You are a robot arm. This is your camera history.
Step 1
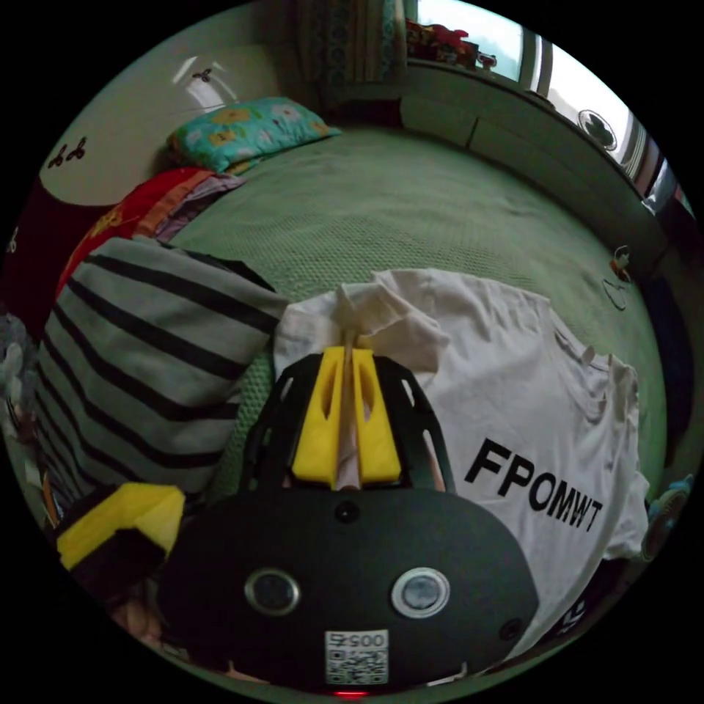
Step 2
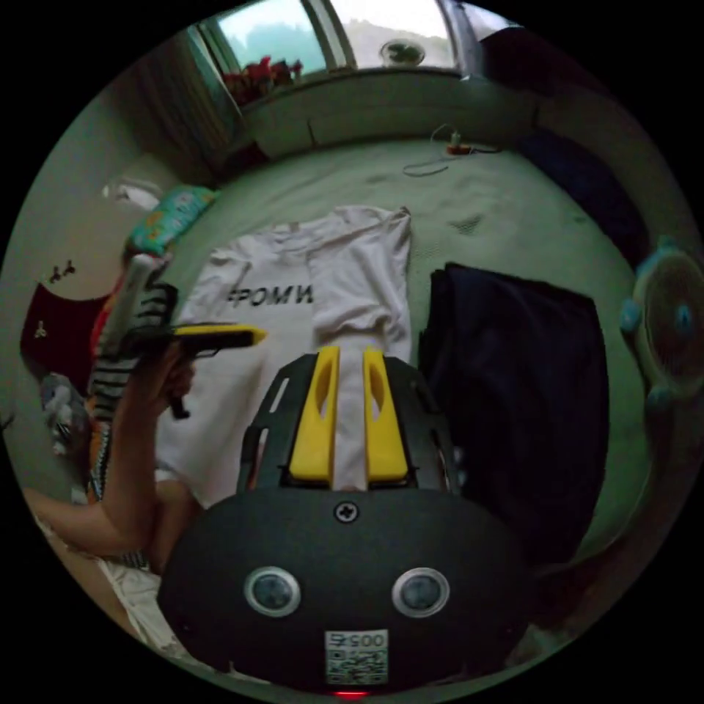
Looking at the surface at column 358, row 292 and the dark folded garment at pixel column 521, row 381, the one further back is the surface at column 358, row 292.
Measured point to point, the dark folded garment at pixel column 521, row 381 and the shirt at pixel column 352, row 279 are thirty-four centimetres apart.
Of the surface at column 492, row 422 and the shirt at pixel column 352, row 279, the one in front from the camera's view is the surface at column 492, row 422.
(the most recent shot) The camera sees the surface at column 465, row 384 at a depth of twenty centimetres.
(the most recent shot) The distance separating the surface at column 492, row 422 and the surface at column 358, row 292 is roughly thirty-one centimetres.
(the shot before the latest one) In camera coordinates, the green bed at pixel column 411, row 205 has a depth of thirty-five centimetres.
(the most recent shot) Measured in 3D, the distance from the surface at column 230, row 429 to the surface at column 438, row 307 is forty-four centimetres.
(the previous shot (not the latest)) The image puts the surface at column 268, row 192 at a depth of forty centimetres.
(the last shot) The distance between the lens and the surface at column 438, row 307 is twenty-nine centimetres.
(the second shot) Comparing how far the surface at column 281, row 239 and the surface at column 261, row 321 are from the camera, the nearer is the surface at column 261, row 321.
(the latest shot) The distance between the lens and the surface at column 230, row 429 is thirty-five centimetres.
